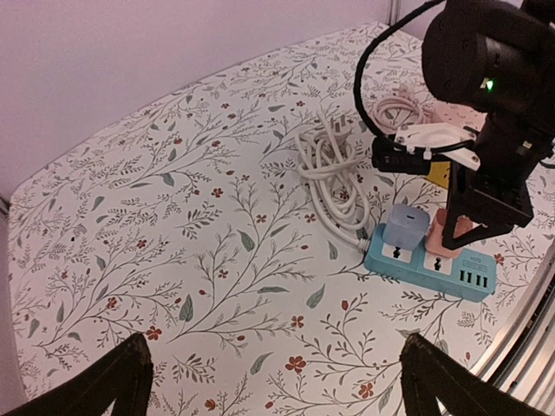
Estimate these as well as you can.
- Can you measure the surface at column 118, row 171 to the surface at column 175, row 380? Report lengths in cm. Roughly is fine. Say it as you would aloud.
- thirty-six centimetres
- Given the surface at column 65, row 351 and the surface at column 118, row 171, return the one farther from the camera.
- the surface at column 118, row 171
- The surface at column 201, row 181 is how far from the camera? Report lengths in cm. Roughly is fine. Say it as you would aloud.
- forty-three centimetres
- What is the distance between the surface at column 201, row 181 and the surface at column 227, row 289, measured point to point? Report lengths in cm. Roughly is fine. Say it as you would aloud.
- seventeen centimetres
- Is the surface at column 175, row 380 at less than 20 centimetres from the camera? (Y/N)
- N
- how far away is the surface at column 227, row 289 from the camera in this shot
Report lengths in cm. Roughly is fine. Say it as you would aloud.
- thirty-three centimetres
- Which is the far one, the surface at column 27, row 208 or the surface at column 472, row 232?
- the surface at column 27, row 208
